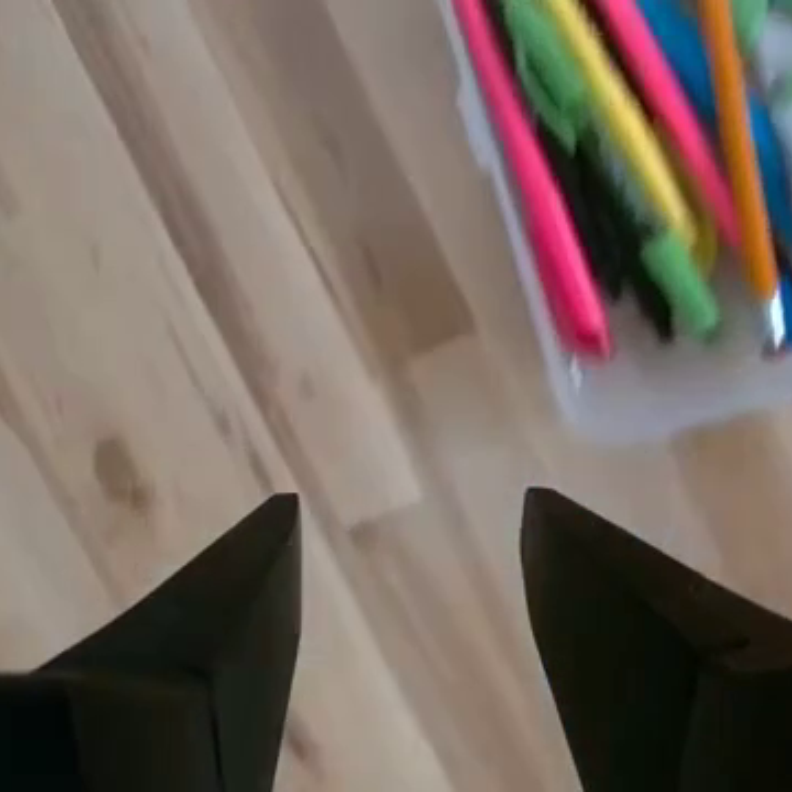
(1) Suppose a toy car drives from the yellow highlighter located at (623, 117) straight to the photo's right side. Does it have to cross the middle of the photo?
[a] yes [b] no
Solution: b
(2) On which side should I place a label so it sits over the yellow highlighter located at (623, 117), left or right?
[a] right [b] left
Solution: a
